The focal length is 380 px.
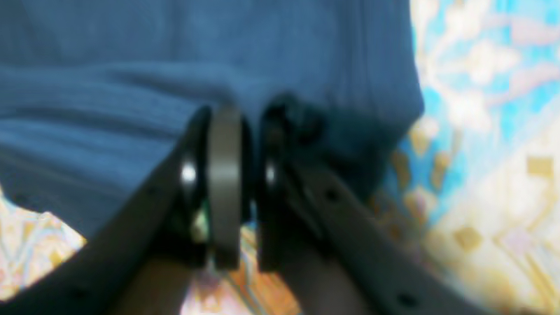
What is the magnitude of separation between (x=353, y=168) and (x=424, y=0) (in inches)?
2.77

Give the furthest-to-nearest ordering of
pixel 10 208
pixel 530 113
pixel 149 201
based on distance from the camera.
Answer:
pixel 10 208 → pixel 530 113 → pixel 149 201

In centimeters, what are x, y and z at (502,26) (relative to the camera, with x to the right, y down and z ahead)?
(7.8, -4.6, 14.4)

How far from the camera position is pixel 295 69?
166mm

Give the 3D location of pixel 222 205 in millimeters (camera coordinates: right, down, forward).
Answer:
(-14, 11, 91)

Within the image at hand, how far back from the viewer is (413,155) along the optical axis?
0.159m

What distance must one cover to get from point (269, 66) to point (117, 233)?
11.8cm

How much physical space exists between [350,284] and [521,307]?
0.115 m

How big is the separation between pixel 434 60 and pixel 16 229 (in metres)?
0.319

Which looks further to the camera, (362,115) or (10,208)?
(10,208)

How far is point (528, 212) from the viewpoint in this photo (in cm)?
14.4

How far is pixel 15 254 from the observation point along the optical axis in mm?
290

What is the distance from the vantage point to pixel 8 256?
0.295m

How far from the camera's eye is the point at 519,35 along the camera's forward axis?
14.2cm

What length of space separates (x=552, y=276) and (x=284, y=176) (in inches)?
4.35

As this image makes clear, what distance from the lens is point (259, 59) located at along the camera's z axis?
0.174m

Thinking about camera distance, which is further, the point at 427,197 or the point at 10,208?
the point at 10,208

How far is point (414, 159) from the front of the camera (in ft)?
0.521

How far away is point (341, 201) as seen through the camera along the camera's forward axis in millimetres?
82

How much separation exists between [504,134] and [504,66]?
0.024 metres

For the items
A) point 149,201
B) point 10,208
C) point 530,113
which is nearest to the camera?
point 149,201

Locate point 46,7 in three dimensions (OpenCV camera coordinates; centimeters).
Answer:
(-15.2, -9.8, 23.4)

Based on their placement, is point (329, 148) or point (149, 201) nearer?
point (149, 201)
